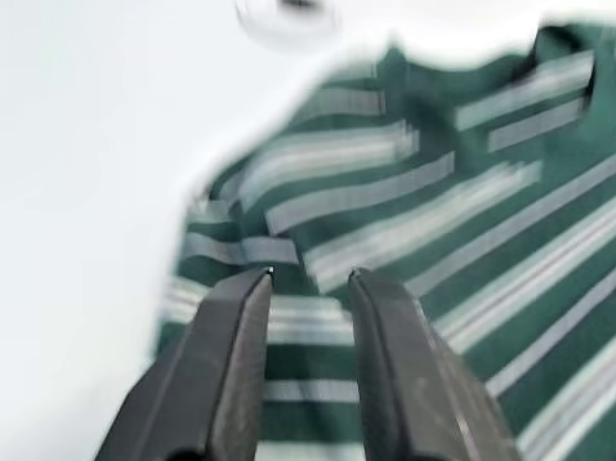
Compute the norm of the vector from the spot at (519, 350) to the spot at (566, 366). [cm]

1.5 cm

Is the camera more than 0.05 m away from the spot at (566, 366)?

Yep

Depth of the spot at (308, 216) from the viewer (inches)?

5.4 in

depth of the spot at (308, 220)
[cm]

13.6 cm

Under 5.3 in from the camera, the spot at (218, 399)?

Yep

